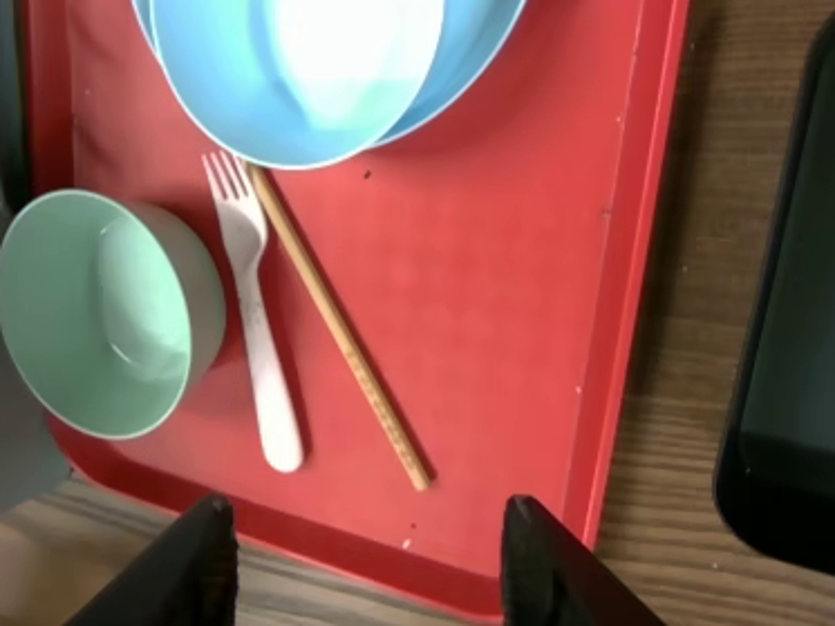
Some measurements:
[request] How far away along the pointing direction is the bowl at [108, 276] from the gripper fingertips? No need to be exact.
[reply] 27 centimetres.
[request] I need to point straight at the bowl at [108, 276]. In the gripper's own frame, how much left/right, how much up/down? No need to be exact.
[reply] Left: 14 centimetres, down: 9 centimetres.
